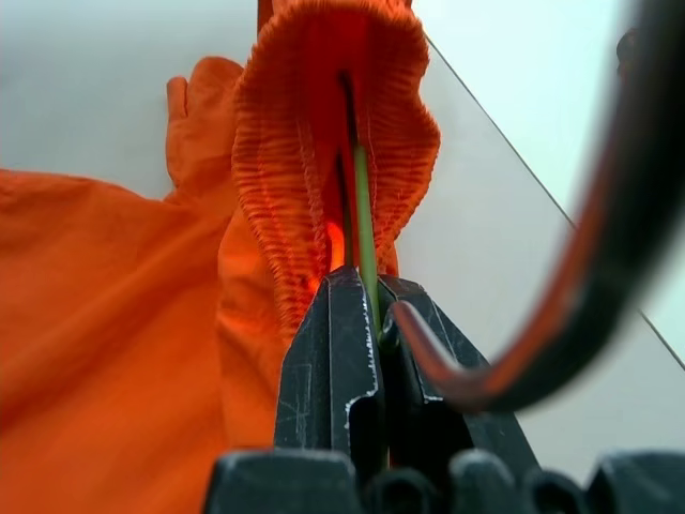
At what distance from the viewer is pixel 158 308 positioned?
0.205 m

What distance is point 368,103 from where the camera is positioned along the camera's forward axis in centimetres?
11.5

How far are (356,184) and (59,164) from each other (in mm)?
238

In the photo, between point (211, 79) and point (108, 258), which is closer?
point (108, 258)

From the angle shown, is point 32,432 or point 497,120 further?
point 497,120

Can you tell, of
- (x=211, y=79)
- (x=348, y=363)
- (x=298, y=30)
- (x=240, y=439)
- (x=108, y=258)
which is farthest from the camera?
(x=211, y=79)

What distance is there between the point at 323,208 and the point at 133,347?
0.130 m

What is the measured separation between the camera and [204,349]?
0.196 meters

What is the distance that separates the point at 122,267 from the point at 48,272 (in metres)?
0.034

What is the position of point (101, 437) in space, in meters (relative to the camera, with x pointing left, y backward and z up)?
(0.096, -0.169, -0.073)

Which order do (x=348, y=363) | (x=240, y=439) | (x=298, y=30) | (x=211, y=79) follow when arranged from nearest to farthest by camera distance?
(x=348, y=363)
(x=298, y=30)
(x=240, y=439)
(x=211, y=79)

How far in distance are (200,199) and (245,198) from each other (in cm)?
14.0

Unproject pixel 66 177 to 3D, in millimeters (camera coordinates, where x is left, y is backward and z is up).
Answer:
(153, -236, 45)

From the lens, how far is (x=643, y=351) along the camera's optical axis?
0.813 ft

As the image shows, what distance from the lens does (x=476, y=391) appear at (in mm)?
61

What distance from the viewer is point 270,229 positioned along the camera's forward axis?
113mm

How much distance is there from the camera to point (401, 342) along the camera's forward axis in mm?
69

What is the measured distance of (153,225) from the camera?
0.738 feet

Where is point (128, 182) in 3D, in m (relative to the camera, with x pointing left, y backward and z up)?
(0.131, -0.263, 0.046)

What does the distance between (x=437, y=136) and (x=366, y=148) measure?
0.066 feet

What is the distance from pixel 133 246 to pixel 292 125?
145mm

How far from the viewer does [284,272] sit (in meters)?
0.113

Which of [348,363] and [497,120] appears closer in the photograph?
[348,363]
